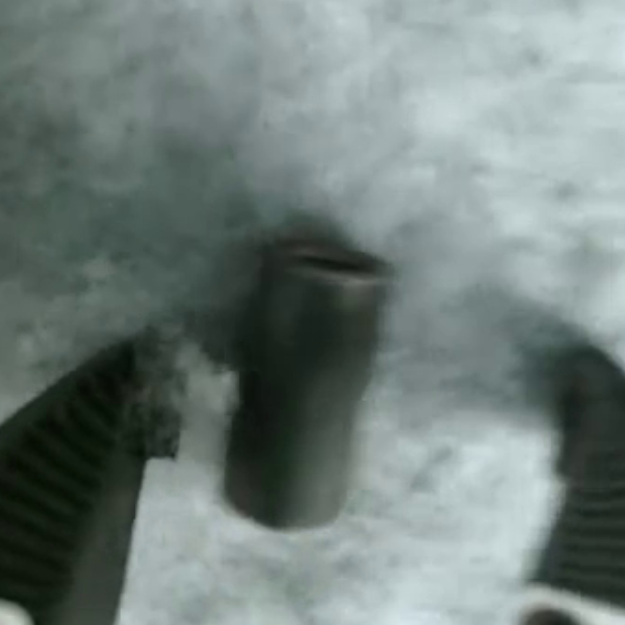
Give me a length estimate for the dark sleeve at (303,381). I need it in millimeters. 37 mm
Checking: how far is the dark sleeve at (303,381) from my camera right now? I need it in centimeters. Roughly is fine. 10 cm
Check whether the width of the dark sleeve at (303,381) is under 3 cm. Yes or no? yes
